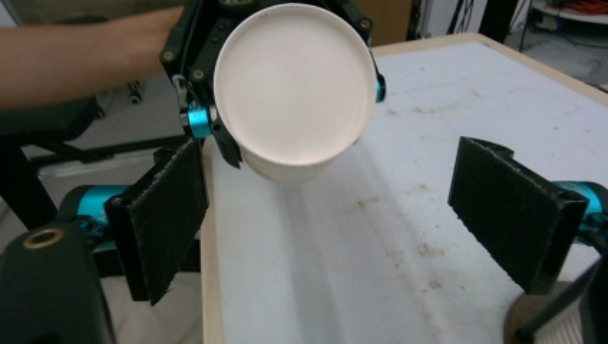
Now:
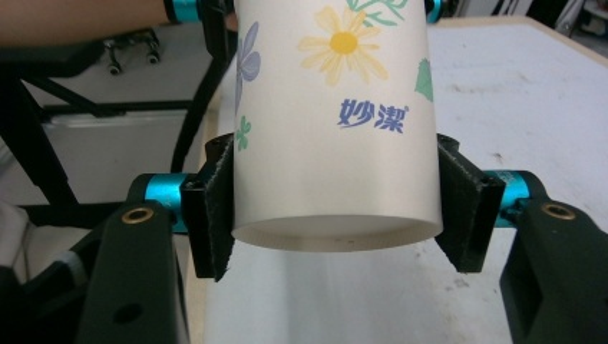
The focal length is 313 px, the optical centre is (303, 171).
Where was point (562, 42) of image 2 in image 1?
[510, 57]
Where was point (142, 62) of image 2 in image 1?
[124, 103]
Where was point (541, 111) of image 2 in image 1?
[492, 123]
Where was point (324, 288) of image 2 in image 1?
[322, 305]
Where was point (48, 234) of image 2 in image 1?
hidden
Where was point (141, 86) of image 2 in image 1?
[125, 127]
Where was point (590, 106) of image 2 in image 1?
[532, 114]
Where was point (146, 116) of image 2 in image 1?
[134, 156]
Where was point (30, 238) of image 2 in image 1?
hidden
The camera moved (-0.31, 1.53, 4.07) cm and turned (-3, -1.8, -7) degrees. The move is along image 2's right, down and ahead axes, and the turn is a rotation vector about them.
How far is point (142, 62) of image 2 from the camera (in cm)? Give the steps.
Match in image 1: (124, 103)
Lens distortion: small
With the camera's turn undone = (124, 103) rotated by (3, 1.8, 7) degrees = (145, 66)
Shift in y = 66 - 62 = 4 px, too small to triangulate
Depth: about 198.1 cm
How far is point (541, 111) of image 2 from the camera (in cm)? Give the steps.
Match in image 1: (492, 123)
Lens distortion: small
With the camera's turn undone = (492, 123) rotated by (3, 1.8, 7) degrees = (513, 130)
Shift in x = 513 - 541 = -28 px
Pixels from centre = 513 - 303 = 210 px
Depth = (focal length * move right - pixels from centre * move ahead) / shift = (313 * (-0.31) - 210 * 4.07) / (-28) = (-97.03 - 854.7) / (-28) = -951.73 / (-28) = 34.0 cm
